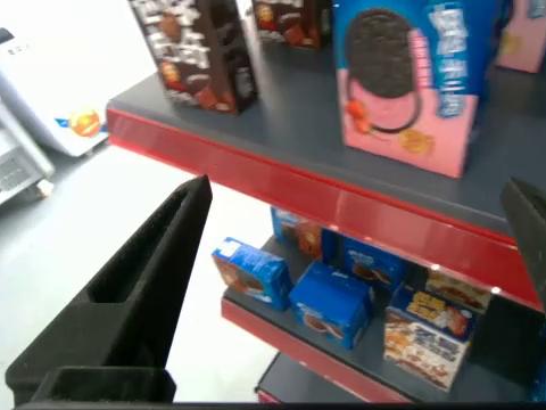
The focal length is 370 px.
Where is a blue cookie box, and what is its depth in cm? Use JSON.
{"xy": [332, 296], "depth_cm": 56.6}
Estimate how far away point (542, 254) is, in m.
0.10
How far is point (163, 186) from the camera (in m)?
1.69
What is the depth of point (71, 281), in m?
1.39
